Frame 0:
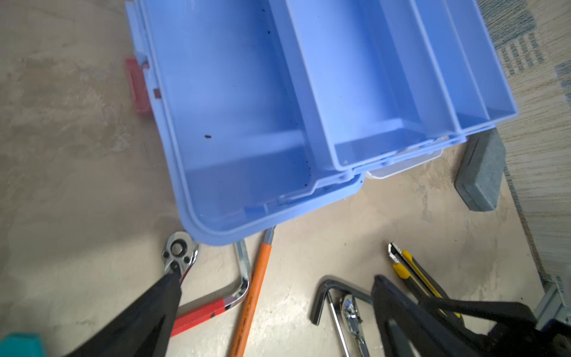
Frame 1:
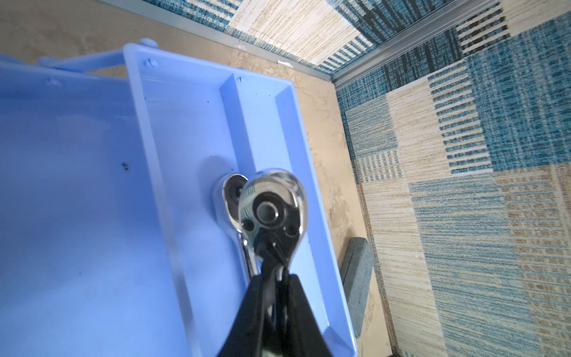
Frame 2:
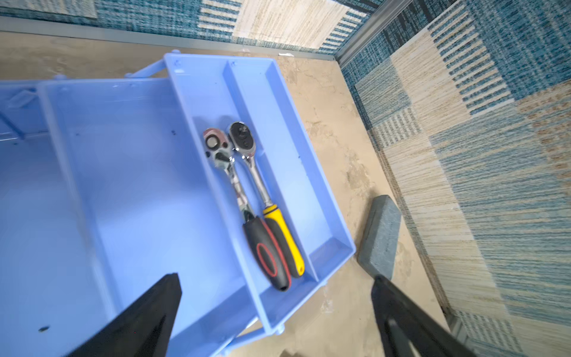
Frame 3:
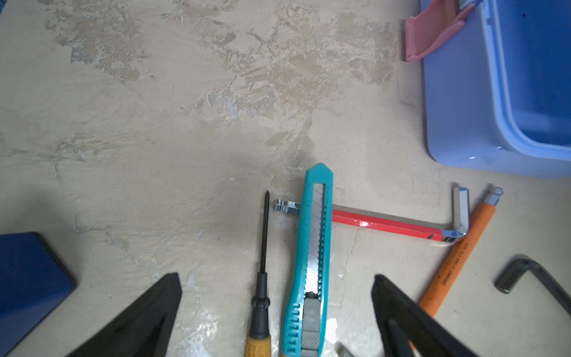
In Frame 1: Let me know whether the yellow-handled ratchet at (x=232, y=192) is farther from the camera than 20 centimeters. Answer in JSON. {"answer": false}
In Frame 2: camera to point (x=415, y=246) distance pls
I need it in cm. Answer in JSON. {"answer_cm": 55.9}
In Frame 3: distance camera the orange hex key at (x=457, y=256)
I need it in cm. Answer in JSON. {"answer_cm": 17.8}
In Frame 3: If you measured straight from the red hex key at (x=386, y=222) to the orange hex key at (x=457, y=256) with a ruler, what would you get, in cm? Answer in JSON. {"answer_cm": 6.9}
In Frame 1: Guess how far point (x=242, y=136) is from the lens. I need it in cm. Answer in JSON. {"answer_cm": 14.0}
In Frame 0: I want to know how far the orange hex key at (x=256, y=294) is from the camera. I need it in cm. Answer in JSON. {"answer_cm": 18.3}
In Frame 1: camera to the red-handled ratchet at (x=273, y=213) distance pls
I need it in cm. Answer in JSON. {"answer_cm": 7.5}
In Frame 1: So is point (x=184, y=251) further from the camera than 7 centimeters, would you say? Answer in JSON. {"answer": true}
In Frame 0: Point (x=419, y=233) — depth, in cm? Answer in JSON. {"answer_cm": 30.1}
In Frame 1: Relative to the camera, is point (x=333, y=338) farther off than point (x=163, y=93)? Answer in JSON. {"answer": true}
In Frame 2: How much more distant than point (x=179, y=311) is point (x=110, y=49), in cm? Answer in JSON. {"answer_cm": 10.2}
